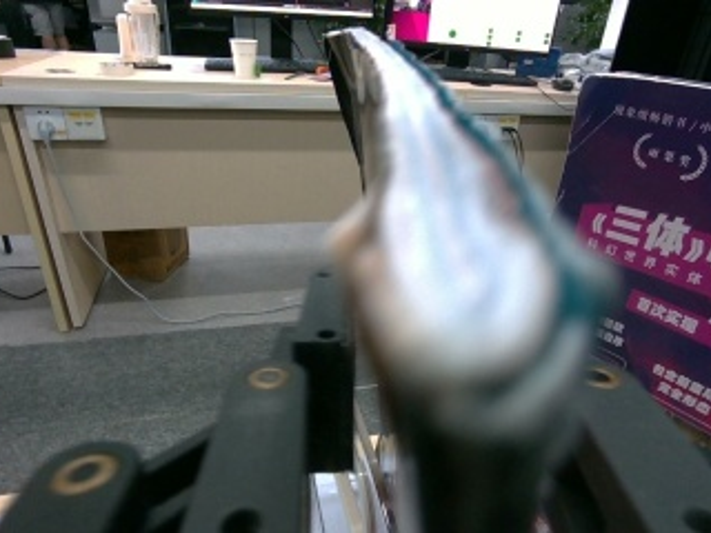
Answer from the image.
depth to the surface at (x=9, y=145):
1195mm
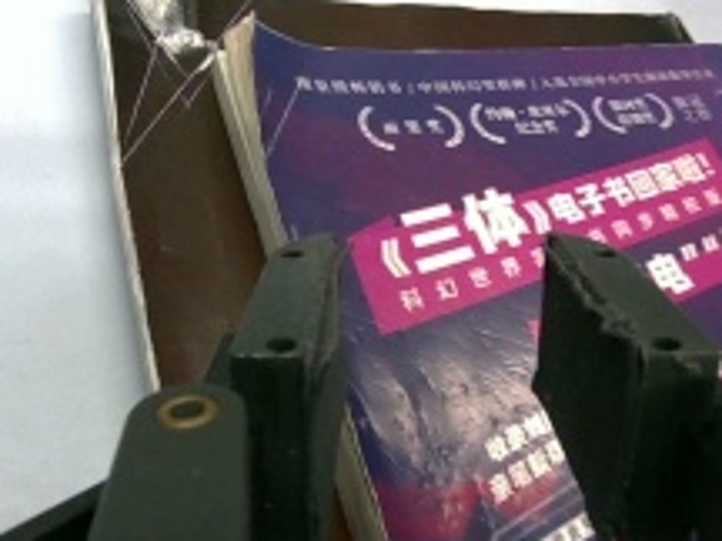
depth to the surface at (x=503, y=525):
138mm
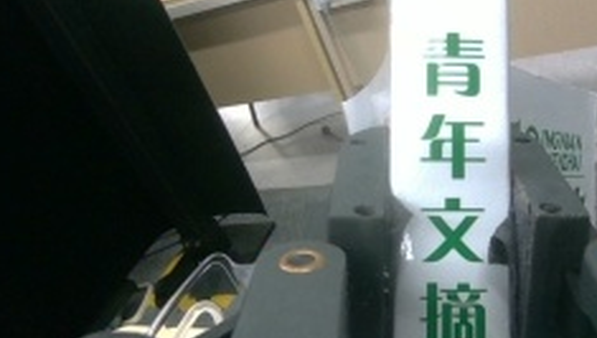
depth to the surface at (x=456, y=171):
85mm
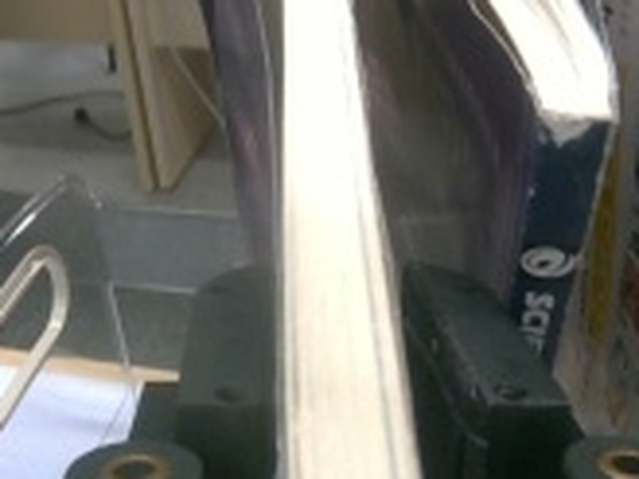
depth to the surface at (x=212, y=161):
1908mm
